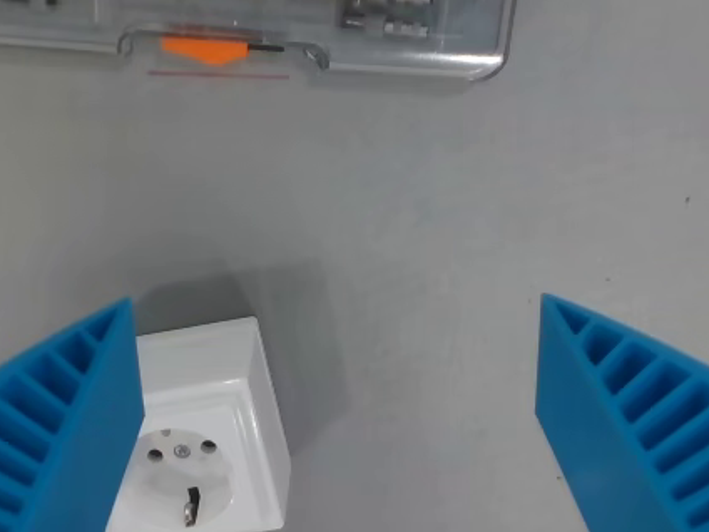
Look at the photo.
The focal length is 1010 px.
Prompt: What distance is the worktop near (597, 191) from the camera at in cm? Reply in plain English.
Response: Roughly 34.9 cm from the viewpoint.

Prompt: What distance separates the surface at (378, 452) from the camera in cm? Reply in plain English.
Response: Somewhere near 38.9 cm.

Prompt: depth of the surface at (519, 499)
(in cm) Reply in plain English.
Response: Roughly 39.9 cm.

